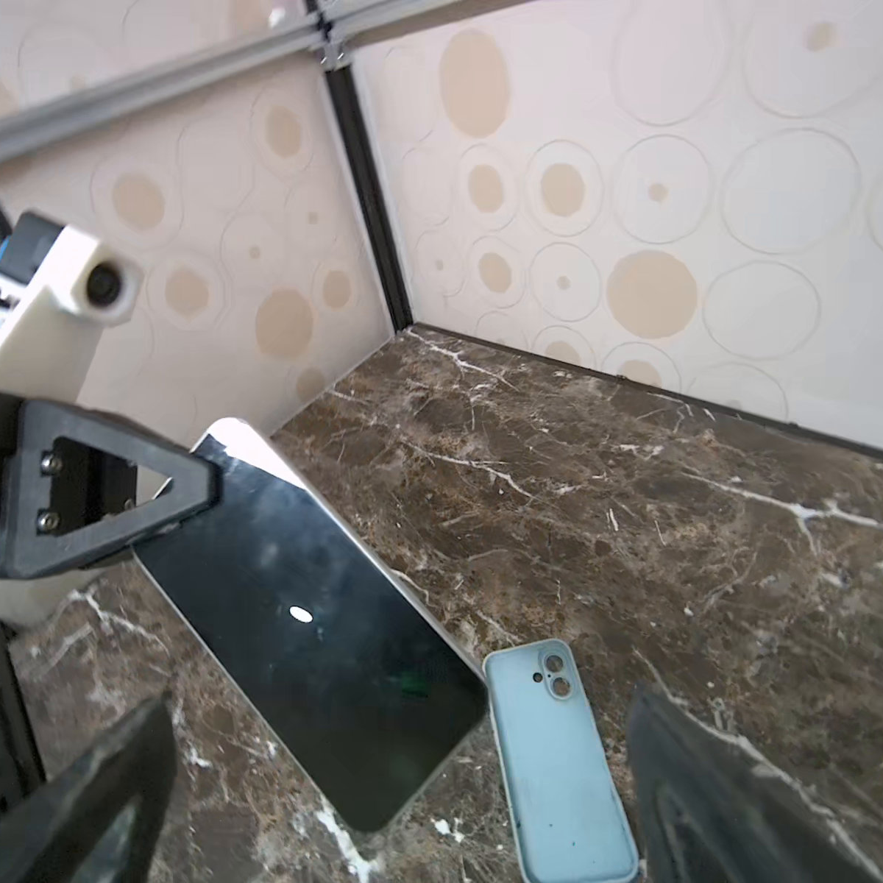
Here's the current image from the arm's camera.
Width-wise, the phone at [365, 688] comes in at 3 inches.
